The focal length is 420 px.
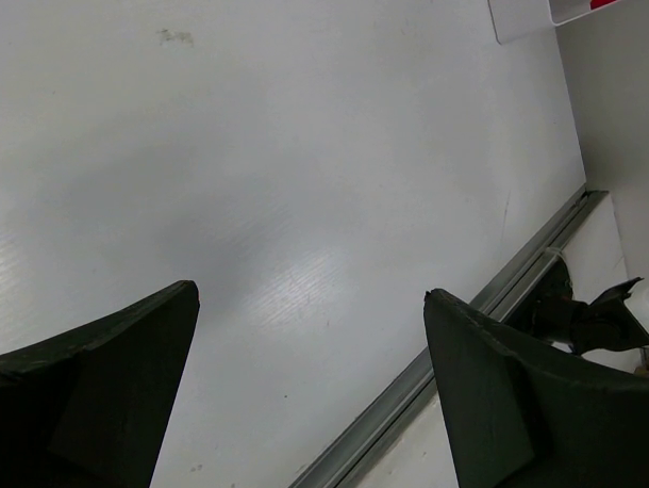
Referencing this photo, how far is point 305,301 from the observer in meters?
0.388

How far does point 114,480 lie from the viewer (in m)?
0.093

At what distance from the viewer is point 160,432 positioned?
11.9cm

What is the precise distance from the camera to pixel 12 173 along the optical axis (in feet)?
0.850

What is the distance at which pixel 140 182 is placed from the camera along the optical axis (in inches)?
11.89

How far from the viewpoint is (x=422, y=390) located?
49.1cm

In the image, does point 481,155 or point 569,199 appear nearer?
point 481,155

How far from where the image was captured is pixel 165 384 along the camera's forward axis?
0.398 ft

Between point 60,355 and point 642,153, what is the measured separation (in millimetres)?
819

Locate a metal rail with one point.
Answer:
(410, 386)

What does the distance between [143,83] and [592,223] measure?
2.302 ft

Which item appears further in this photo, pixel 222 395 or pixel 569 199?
pixel 569 199

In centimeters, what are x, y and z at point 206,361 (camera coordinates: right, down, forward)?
(-9.5, 9.5, 33.7)

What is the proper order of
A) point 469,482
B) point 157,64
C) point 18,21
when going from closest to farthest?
point 469,482 → point 18,21 → point 157,64

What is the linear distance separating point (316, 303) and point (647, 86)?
1.968ft

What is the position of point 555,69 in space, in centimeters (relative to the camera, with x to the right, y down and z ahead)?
(34.6, -26.0, 61.9)

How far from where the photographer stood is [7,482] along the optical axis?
66mm

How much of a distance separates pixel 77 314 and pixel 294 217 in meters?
0.184
